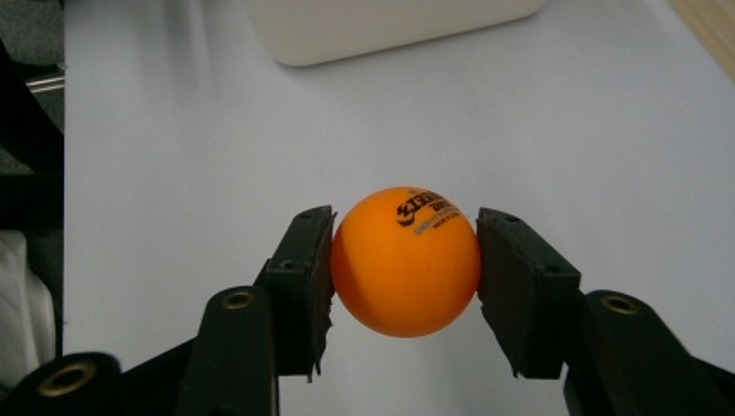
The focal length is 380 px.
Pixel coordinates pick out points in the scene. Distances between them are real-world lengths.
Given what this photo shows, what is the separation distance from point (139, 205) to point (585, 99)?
334mm

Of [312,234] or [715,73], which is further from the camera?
[715,73]

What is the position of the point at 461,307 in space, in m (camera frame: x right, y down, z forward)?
(0.021, 0.022, 0.081)

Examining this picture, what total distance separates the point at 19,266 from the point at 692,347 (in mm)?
522

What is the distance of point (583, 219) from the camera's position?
252mm

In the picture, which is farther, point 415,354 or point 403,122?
point 403,122

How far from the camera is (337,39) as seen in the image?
27.0 centimetres

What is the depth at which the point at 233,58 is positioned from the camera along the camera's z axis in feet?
0.988

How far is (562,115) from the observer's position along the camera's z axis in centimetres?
28.4

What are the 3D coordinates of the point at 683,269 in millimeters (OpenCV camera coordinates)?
(203, 40, 240)

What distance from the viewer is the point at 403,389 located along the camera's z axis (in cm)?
21.2

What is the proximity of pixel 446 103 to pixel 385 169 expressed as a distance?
0.074 m

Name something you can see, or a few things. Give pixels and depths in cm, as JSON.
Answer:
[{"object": "small orange plastic ball", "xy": [404, 262], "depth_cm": 7.3}]

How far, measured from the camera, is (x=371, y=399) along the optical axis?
0.210 m

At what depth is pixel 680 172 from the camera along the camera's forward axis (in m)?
0.266

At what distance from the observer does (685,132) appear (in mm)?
279

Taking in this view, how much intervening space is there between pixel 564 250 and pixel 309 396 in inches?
7.14

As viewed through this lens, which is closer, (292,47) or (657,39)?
(292,47)
